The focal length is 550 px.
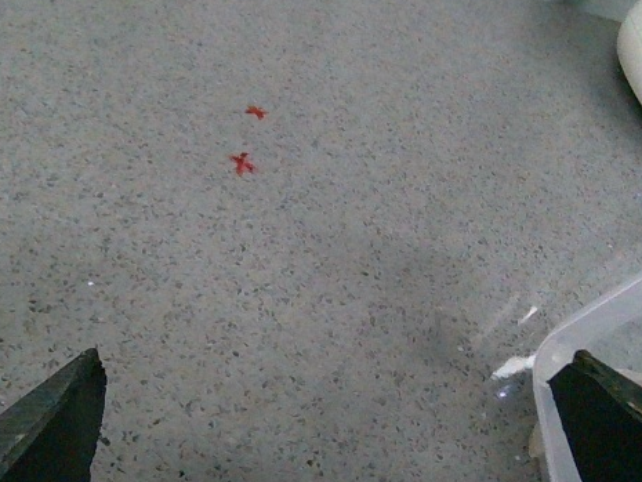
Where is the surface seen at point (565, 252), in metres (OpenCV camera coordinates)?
(0.132, 0.006, 0.308)

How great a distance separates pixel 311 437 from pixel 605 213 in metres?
0.244

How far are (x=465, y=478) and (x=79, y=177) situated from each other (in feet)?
0.678

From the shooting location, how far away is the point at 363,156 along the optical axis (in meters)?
0.315

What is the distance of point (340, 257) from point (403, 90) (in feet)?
0.546

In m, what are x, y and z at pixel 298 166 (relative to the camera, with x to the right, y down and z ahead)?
(-0.012, -0.039, 0.294)

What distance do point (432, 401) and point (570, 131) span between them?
10.26 inches

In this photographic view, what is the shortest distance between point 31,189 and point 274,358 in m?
0.132

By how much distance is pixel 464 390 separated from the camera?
228 mm

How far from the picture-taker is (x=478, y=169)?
0.338 meters

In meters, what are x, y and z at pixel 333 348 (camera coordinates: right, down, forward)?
(0.005, 0.044, 0.224)

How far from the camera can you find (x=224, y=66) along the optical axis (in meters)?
0.339

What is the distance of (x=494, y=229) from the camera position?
304 mm

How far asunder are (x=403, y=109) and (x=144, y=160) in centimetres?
17.4

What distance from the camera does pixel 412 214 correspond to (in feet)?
0.962

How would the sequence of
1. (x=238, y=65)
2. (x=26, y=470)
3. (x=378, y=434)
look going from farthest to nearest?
(x=238, y=65), (x=378, y=434), (x=26, y=470)

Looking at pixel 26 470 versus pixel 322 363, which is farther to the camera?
pixel 322 363

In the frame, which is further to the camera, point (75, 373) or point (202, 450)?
point (202, 450)

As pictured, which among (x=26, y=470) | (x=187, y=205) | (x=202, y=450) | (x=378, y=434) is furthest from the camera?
(x=187, y=205)

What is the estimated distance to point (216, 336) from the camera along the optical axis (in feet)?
0.698

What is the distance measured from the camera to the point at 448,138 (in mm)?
351

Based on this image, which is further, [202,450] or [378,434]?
[378,434]

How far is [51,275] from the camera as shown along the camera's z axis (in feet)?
0.689
